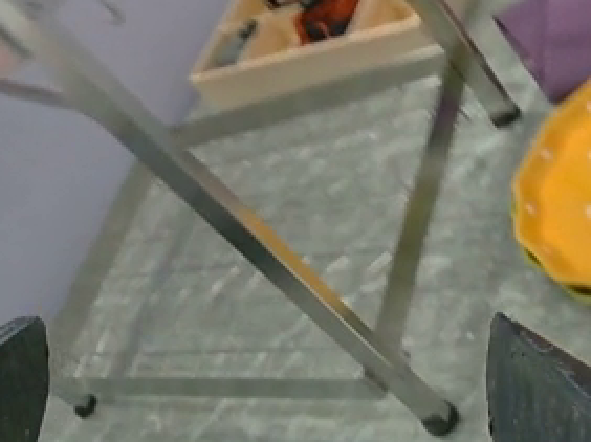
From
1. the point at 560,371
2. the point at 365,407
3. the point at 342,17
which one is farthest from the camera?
the point at 342,17

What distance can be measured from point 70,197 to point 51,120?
0.301ft

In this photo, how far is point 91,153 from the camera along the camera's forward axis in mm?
975

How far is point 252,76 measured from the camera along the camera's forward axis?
2.881ft

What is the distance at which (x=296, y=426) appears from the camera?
600 millimetres

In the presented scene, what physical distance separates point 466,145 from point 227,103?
0.35m

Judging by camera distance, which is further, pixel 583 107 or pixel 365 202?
pixel 365 202

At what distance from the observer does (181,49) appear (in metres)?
1.06

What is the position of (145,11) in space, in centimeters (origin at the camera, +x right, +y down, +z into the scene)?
(-18.7, -26.1, 102.8)

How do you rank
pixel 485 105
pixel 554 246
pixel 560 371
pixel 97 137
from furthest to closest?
pixel 97 137, pixel 485 105, pixel 554 246, pixel 560 371

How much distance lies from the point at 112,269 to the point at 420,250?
0.40 m

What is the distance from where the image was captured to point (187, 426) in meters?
0.67

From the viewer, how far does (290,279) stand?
0.42m

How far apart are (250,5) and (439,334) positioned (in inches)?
21.05

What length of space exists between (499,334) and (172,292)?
682mm

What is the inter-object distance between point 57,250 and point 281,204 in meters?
0.32

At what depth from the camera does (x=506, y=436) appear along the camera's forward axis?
0.13 m

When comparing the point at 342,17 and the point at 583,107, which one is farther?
the point at 342,17

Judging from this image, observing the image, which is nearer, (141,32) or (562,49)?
(562,49)

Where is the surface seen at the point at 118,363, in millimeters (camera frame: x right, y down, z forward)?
(-169, 136, 784)

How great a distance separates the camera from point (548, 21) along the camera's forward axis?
63.7 cm

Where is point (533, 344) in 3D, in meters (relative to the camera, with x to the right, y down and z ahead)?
(0.035, 0.018, 0.121)

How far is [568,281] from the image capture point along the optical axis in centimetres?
48.8
